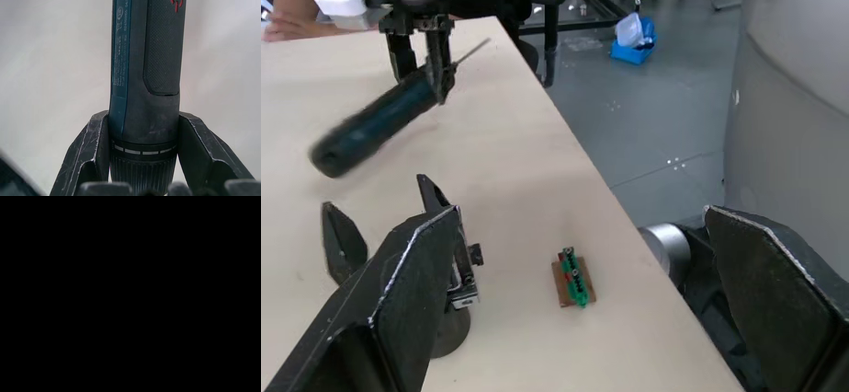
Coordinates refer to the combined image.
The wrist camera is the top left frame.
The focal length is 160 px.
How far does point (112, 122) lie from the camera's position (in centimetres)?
7.8

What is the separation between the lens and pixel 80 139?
67mm

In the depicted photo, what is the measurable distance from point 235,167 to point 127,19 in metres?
0.069

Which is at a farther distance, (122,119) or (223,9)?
(223,9)

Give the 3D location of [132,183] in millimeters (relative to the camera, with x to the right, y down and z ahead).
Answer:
(1, 42, 78)

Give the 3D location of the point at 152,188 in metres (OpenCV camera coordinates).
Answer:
(0.011, 0.045, 0.079)

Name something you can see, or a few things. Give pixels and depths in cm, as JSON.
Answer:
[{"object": "screwdriver", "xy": [146, 81], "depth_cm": 7.0}]

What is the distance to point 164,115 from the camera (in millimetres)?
73

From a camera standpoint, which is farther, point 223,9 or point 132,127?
point 223,9

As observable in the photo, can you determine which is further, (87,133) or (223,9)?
(223,9)

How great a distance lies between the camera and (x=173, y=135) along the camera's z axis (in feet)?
0.257

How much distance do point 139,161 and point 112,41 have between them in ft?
0.187

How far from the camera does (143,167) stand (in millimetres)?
76

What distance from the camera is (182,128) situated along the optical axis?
8.1 centimetres

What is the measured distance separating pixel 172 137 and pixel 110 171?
38 mm

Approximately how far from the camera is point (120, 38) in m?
0.070

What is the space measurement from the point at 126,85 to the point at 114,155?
0.116 feet

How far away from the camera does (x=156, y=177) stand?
79mm
